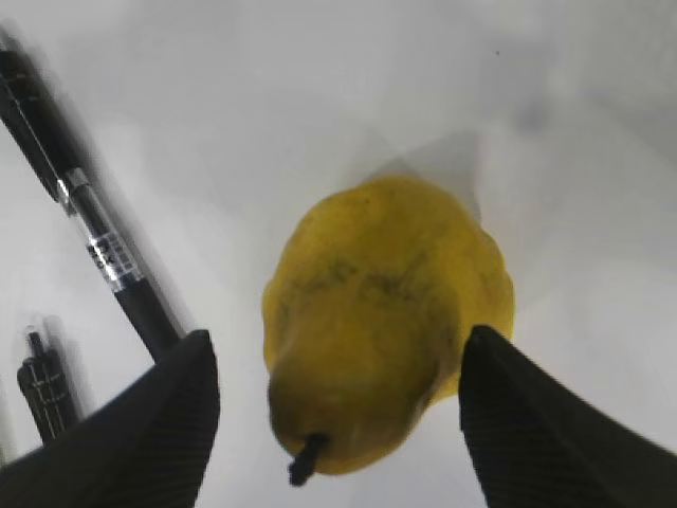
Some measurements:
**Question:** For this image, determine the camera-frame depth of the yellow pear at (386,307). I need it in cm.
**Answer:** about 11.7 centimetres

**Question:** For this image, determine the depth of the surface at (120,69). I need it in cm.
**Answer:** about 17.4 centimetres

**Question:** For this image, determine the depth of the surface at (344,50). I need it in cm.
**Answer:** about 16.9 centimetres

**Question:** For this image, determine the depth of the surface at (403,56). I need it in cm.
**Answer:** about 16.9 centimetres

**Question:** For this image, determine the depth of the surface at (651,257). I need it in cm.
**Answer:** about 17.7 centimetres

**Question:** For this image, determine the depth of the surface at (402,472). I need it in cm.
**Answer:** about 19.7 centimetres

